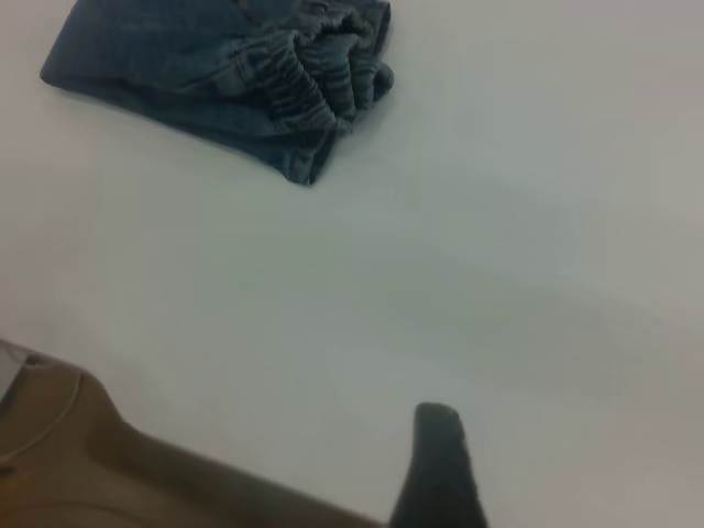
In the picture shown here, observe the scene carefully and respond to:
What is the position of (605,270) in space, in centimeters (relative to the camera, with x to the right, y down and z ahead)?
(17.4, 0.0, 45.2)

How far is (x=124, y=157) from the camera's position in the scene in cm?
50.7

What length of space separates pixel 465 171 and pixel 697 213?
0.525ft

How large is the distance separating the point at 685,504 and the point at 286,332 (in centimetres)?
25.9

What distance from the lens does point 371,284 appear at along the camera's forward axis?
0.45 meters

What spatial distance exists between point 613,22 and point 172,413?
1.466 feet

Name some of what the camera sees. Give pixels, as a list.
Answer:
- pants [210,77]

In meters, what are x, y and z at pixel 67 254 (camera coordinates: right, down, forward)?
(-0.196, -0.011, 0.475)

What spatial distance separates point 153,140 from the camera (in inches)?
20.25

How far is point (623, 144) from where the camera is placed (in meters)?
0.49

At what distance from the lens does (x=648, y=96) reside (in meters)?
0.51

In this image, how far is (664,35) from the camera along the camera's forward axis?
0.53 m

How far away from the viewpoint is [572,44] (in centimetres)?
53.1

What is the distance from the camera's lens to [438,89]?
51.9 cm

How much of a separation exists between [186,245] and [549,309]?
252mm
